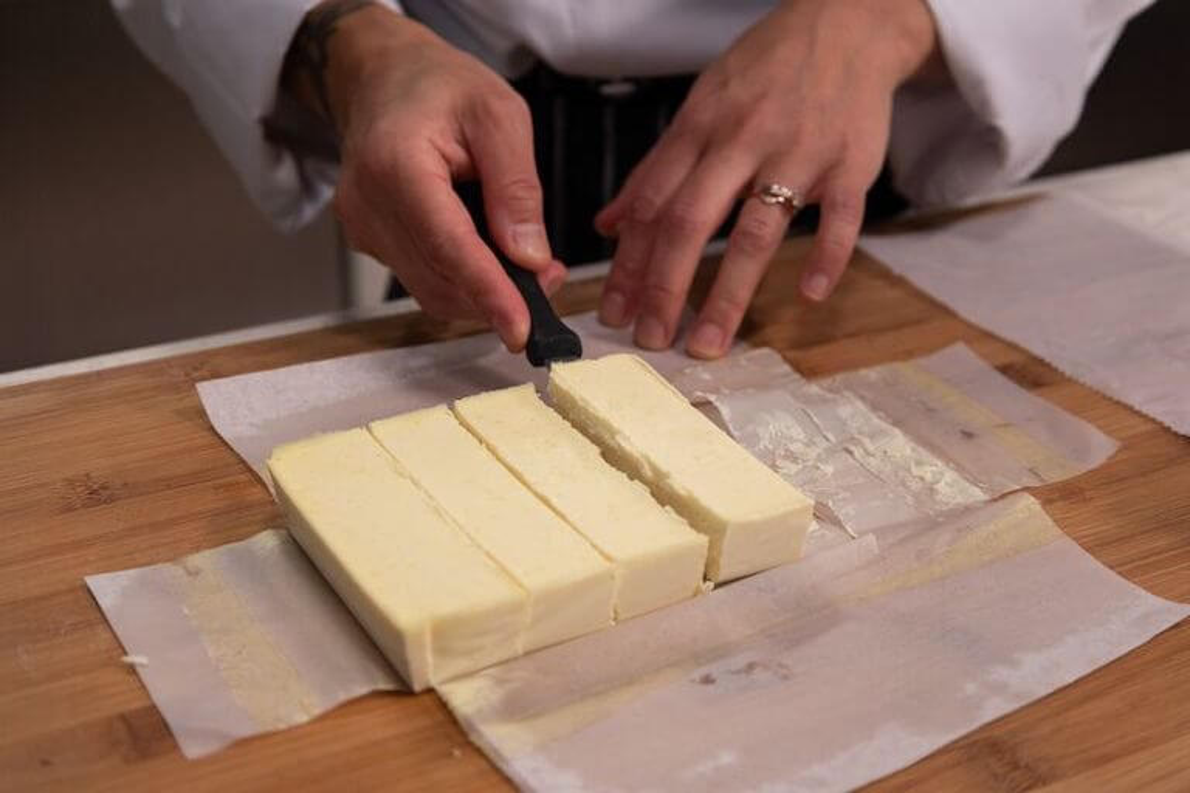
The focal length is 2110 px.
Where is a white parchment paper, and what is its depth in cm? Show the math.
Position in the image: (724, 634)
Edges: (104, 611), (1181, 611)
Size in the image = 1181 − 104 = 1077 px
True size ≈ 33.6 cm
Depth = focal length × true size / size in the image = 2110 × 33.6 / 1077 = 65.8 cm
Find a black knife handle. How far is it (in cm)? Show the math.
Position in the image: (541, 321)
Edges: (498, 251), (563, 360)
Size in the image = √((563 − 498)² + (360 − 251)²) = 127 px
True size ≈ 4.5 cm
Depth = focal length × true size / size in the image = 2110 × 4.5 / 127 = 74.8 cm
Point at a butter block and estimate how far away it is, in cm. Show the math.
Position in the image: (685, 463)
Edges: (555, 364), (797, 556)
Size in the image = √((797 − 555)² + (556 − 364)²) = 309 px
True size ≈ 10.0 cm
Depth = focal length × true size / size in the image = 2110 × 10.0 / 309 = 68.3 cm
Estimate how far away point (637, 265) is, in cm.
82.0
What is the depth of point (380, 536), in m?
0.65
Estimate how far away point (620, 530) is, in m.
0.65
